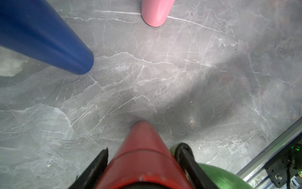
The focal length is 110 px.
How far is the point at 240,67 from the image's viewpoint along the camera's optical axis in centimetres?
29.2

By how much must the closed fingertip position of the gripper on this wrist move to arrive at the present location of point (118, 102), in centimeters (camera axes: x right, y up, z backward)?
(-6.5, 3.2, -15.5)

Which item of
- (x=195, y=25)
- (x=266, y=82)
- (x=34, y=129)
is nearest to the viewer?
(x=34, y=129)

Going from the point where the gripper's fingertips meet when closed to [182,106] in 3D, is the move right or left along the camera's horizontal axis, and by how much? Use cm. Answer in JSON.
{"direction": "right", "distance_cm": 9.2}

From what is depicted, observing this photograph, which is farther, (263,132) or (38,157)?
(263,132)

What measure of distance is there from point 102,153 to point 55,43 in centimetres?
13.6

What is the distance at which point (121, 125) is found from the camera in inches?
9.86

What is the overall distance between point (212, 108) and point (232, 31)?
0.208 m

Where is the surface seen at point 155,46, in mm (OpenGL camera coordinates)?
(24, 112, -263)

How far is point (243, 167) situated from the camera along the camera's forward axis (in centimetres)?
29.0

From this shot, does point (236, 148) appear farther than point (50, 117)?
Yes

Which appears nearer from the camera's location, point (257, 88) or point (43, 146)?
point (43, 146)

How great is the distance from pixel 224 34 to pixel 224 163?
1.075 ft

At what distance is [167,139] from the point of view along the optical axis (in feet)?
0.866

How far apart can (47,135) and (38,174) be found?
3.25 inches

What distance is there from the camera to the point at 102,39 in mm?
247

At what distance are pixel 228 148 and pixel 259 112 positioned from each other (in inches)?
5.10

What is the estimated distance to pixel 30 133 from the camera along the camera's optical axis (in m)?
0.225

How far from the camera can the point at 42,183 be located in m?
0.228

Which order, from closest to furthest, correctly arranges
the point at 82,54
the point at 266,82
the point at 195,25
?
1. the point at 82,54
2. the point at 195,25
3. the point at 266,82

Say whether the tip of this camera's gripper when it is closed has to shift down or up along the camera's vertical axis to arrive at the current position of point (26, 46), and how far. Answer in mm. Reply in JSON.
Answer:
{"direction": "up", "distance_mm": 97}

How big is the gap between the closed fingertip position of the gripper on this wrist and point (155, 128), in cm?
17.0

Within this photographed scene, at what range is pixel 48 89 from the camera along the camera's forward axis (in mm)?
231

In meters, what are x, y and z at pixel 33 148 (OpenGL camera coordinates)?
(-0.242, -0.108, -0.226)

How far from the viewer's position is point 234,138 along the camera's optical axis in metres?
0.286

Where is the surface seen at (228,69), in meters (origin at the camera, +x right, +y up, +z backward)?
(0.225, 0.065, -0.287)

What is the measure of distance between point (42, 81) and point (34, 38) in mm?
169
